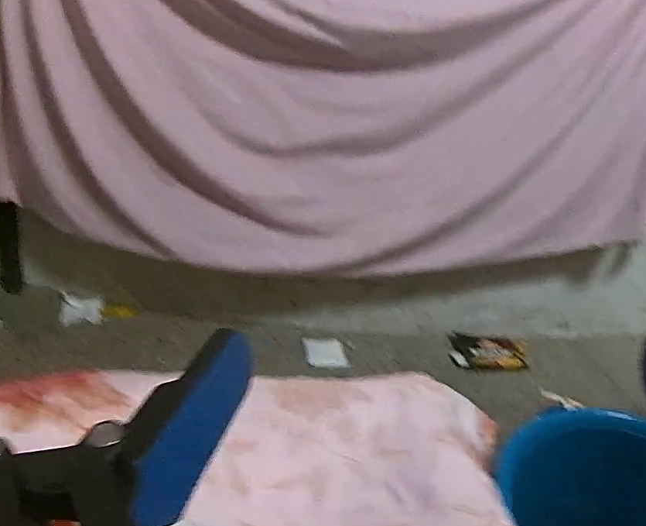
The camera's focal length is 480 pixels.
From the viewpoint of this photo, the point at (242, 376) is 113 millimeters away.
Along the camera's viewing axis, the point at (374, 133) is 1002 millimeters out.
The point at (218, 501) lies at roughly 287 millimeters from the camera.
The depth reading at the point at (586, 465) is 438 millimeters.
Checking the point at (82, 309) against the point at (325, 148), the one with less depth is the point at (325, 148).
